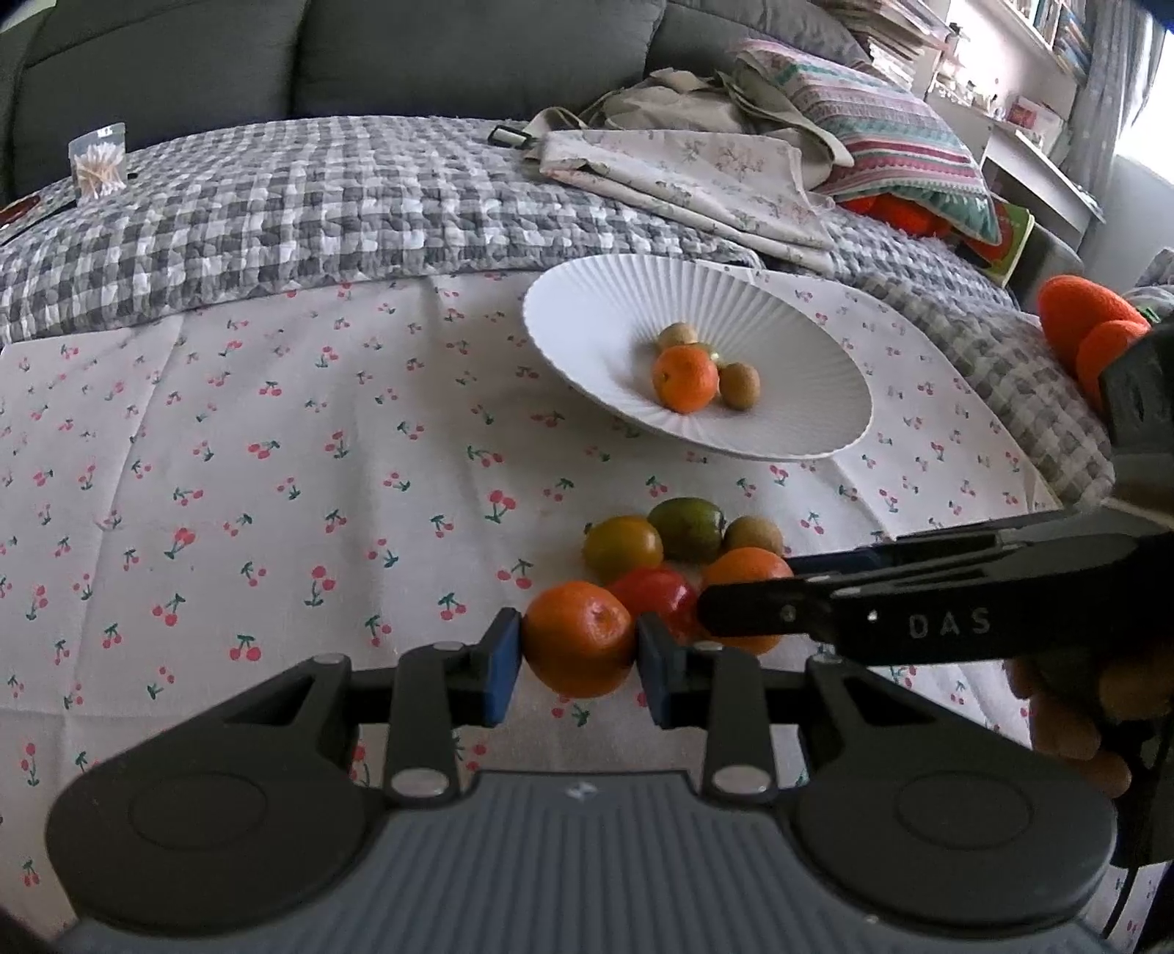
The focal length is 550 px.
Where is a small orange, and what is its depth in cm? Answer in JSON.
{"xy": [580, 637], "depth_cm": 13.4}
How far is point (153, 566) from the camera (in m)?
0.185
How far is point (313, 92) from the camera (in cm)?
59.7
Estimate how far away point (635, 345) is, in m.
0.336
